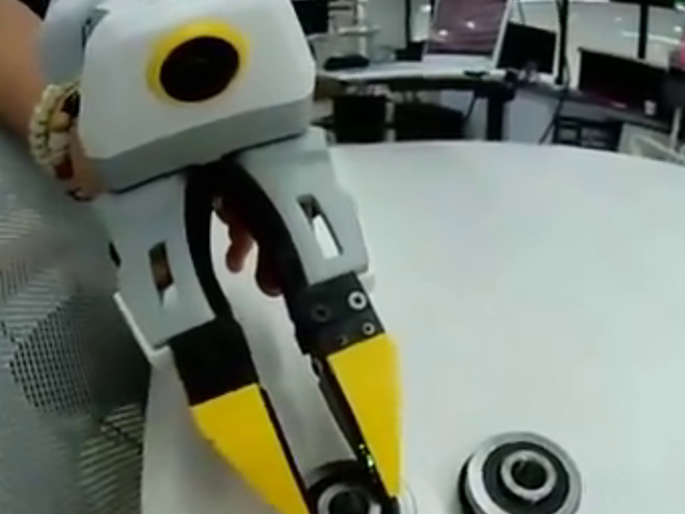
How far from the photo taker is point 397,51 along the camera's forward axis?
525.9 centimetres

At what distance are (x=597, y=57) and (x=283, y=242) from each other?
11.698ft

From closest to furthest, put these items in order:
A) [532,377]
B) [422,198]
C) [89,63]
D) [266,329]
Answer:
[89,63], [532,377], [266,329], [422,198]

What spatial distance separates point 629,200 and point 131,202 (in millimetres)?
519

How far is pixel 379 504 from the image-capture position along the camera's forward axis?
0.365ft

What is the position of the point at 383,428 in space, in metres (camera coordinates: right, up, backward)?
(0.012, -0.050, -0.116)

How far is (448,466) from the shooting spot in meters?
0.14

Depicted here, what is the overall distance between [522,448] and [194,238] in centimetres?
13.2

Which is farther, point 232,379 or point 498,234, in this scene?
point 498,234

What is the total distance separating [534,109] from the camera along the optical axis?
6.259 feet

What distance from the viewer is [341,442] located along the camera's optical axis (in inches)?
6.16

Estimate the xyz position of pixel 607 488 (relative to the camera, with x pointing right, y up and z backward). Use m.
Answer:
(0.105, -0.084, -0.124)

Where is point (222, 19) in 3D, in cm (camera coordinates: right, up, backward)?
(-3.3, 6.9, -10.4)

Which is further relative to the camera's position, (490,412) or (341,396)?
(490,412)

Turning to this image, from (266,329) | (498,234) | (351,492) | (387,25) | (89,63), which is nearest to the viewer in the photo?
(89,63)

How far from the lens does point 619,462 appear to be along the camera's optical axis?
0.13 metres

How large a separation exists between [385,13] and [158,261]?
5.94m

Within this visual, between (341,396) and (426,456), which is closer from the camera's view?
(341,396)

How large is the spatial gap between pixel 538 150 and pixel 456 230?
39.7cm

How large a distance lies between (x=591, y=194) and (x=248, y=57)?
0.45 meters

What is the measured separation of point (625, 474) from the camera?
0.13 metres

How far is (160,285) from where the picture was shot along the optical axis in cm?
12.4

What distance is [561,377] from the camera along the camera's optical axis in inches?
7.12
